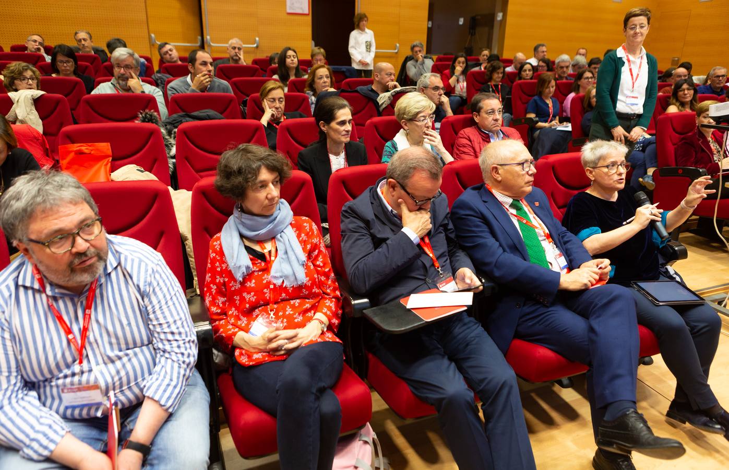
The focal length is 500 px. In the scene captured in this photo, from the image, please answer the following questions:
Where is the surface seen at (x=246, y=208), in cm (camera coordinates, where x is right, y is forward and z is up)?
(-38, 158, 8)

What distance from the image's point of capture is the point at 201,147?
8.55 feet

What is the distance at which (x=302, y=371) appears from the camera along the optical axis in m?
1.29

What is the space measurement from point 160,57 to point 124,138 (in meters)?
4.63

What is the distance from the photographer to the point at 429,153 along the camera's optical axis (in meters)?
1.68

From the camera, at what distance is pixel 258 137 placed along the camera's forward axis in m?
2.62

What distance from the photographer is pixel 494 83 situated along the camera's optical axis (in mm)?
5523

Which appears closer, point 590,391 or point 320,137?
point 590,391

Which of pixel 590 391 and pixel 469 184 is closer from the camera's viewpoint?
pixel 590 391

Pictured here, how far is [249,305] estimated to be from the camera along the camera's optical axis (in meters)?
1.50

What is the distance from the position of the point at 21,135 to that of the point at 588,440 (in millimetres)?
2966

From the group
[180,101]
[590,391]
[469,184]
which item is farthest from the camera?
[180,101]

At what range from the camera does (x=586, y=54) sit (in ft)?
34.3

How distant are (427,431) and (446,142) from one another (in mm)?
1901

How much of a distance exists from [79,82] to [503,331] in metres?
4.01

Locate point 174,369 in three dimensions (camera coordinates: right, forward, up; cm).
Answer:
(-48, 126, -34)

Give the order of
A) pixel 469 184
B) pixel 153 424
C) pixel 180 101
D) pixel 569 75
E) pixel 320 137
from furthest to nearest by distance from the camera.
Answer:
pixel 569 75 > pixel 180 101 > pixel 320 137 > pixel 469 184 > pixel 153 424

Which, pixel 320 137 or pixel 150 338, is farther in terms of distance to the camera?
pixel 320 137

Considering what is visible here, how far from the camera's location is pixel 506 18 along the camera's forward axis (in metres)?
9.84

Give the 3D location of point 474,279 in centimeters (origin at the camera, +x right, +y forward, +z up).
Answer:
(36, 162, -14)

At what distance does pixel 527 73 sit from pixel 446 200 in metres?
5.25

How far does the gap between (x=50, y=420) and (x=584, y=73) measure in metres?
5.34

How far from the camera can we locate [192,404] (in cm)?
130
